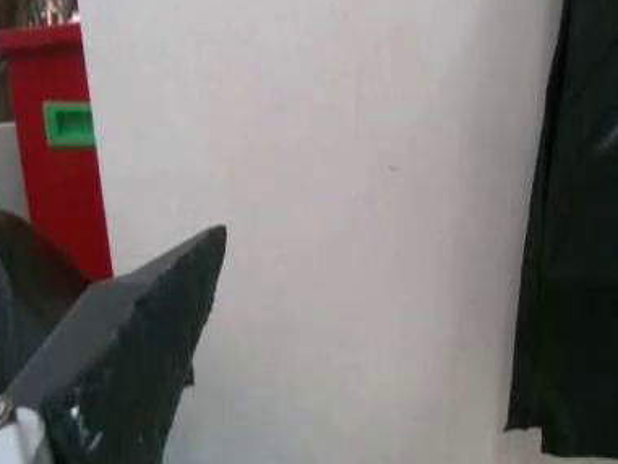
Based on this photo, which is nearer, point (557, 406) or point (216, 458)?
point (557, 406)

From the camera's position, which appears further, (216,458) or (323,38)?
(216,458)

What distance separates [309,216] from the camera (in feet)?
1.679

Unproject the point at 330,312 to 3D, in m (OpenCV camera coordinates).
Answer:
(0.023, 0.061, 0.531)

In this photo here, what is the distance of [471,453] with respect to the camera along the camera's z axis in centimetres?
54.7

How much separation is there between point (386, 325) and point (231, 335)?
0.159 meters

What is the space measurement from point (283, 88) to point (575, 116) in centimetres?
25.4

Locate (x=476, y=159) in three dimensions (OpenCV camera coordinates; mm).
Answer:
(158, -51, 477)

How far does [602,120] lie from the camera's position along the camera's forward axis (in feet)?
1.300

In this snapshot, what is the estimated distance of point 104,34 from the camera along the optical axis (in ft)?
1.639

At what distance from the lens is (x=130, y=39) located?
0.497m

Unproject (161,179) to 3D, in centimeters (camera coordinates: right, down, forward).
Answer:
(-13.6, -3.7, 52.3)

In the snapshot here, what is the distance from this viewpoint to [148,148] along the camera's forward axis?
1.700 ft

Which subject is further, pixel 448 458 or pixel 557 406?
pixel 448 458

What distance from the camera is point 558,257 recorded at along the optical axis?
42.0 cm

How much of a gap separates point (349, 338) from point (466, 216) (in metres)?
0.150

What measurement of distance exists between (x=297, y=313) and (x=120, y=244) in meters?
0.179

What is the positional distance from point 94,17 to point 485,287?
407mm

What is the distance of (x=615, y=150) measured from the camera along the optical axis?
1.304 feet

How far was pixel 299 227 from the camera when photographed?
0.516 meters

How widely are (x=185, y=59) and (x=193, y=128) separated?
0.047m
